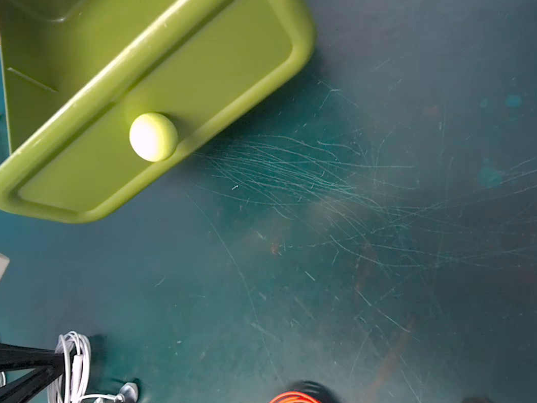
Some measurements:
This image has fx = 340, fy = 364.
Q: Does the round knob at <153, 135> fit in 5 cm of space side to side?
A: yes
